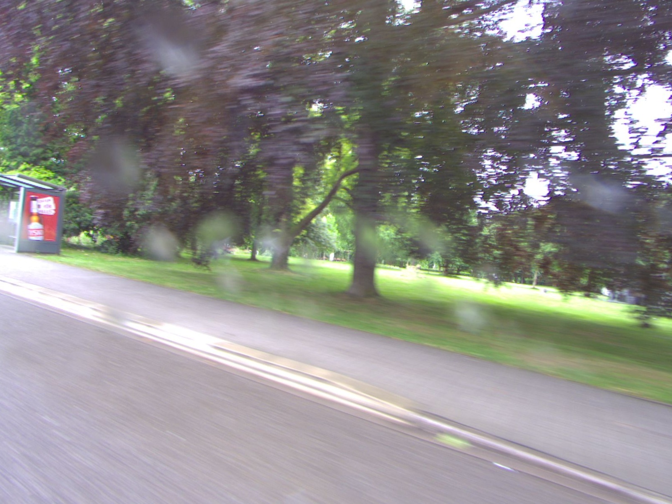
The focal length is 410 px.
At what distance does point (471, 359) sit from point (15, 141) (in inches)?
869

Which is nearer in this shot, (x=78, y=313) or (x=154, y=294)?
(x=78, y=313)

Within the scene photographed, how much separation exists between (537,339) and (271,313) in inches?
227

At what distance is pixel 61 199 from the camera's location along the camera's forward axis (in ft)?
52.8

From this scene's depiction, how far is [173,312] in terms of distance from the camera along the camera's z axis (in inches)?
301

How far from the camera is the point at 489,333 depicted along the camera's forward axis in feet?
29.7

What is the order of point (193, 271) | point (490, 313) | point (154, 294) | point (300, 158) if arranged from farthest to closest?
1. point (193, 271)
2. point (490, 313)
3. point (154, 294)
4. point (300, 158)

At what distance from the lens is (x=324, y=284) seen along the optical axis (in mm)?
19607

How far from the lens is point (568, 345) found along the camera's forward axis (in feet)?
29.2

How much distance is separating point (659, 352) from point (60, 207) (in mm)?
19805

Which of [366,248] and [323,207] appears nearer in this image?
[366,248]

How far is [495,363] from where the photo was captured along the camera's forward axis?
667 centimetres

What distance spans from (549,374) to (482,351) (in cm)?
112

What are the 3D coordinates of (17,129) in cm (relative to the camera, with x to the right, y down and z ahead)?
(-1496, -551, 1913)

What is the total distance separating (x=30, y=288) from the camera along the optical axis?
8393 mm

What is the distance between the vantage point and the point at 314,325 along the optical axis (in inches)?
311

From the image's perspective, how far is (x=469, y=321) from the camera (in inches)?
427

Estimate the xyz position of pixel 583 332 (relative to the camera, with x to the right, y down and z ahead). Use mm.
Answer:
(6848, 2154, 11685)

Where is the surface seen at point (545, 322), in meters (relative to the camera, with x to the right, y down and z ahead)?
(6.48, 2.12, 12.99)

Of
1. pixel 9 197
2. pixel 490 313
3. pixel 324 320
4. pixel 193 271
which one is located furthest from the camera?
pixel 9 197

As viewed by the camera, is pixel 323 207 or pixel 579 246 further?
pixel 323 207

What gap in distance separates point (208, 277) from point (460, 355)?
10732 mm

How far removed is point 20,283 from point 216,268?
12.5m
